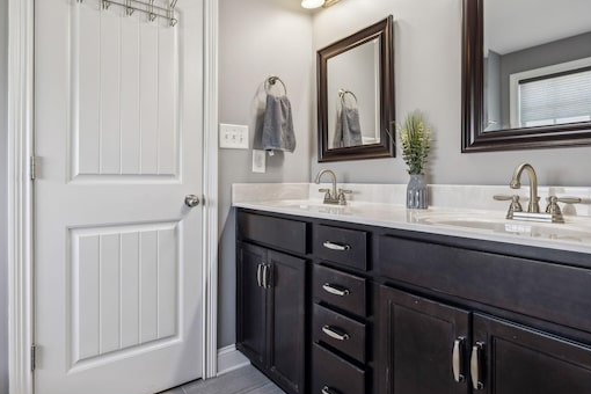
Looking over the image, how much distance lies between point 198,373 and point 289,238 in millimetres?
916

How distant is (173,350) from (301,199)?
43.2 inches

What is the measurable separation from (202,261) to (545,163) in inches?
60.3

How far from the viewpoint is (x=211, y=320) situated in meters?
1.82

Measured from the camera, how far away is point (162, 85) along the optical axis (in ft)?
5.39

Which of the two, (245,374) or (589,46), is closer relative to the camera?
(589,46)

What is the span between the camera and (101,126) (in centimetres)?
149

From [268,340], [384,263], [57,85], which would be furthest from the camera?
[268,340]

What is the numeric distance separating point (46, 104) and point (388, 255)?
1.42m

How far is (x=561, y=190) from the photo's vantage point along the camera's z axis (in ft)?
4.03

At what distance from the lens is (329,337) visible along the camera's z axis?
4.37 ft

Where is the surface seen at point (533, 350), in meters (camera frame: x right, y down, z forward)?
(0.54, 0.35, 0.82)

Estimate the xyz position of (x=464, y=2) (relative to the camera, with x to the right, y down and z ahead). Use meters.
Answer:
(0.70, -0.81, 1.48)

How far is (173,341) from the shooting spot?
1712 millimetres

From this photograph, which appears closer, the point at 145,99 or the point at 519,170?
the point at 519,170

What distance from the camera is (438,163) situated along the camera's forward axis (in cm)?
161

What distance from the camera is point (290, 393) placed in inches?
59.8

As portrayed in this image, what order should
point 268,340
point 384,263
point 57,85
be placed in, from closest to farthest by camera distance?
point 384,263 < point 57,85 < point 268,340

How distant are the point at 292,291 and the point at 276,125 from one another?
0.92 meters

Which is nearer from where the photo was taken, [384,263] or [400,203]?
[384,263]

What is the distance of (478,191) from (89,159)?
1629mm

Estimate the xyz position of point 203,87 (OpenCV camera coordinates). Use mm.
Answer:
(-475, -563, 1766)

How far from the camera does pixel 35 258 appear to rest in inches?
53.3
